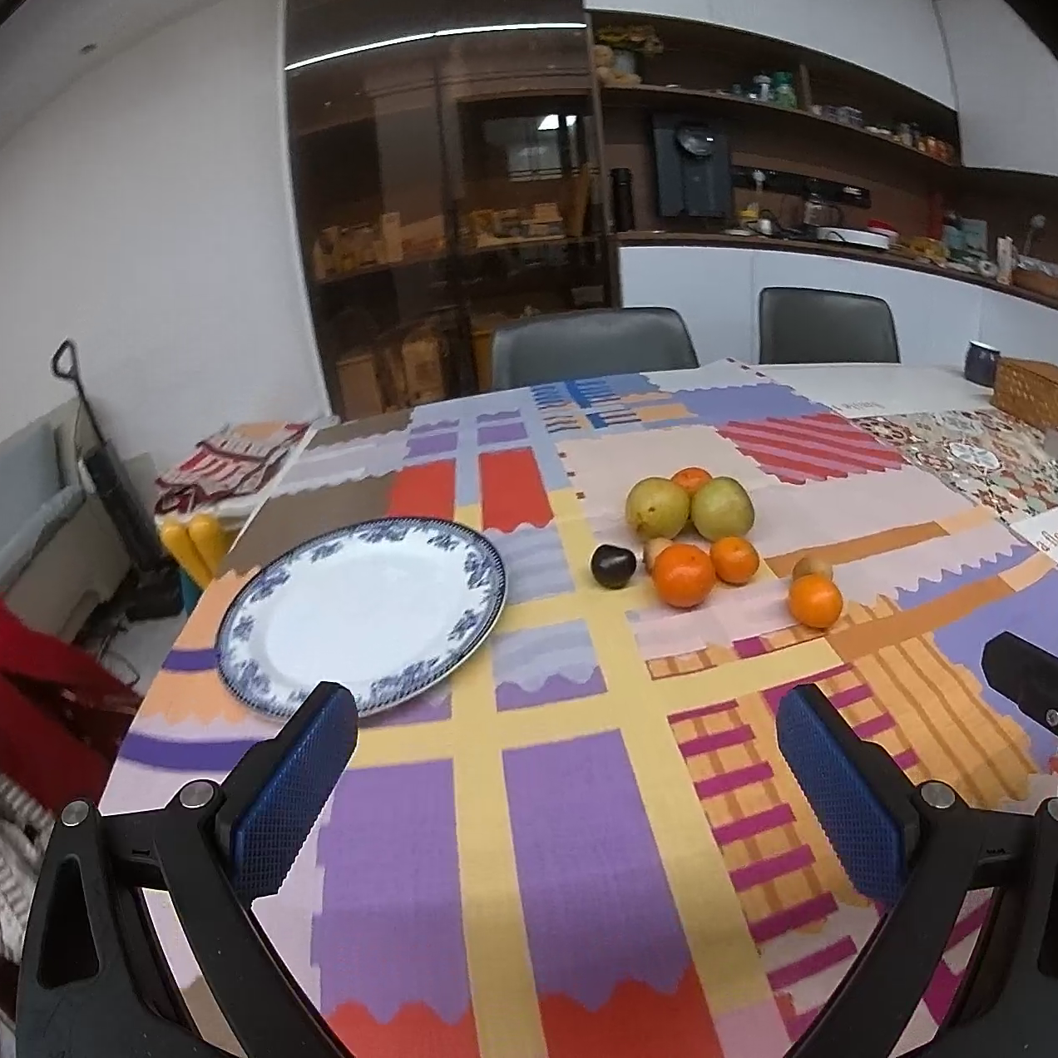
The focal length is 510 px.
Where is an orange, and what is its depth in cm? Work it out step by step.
Location: (681, 571)
Opposite edges: (651, 575), (715, 575)
Apparent size = 715 - 651 = 64 px
Physical size ≈ 4.1 cm
Depth = focal length × physical size / apparent size = 510 × 4.1 / 64 = 32.7 cm
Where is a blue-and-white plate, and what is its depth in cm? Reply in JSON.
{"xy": [381, 605], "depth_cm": 34.3}
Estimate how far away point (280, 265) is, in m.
1.299
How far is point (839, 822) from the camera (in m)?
0.073
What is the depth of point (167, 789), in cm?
20.6
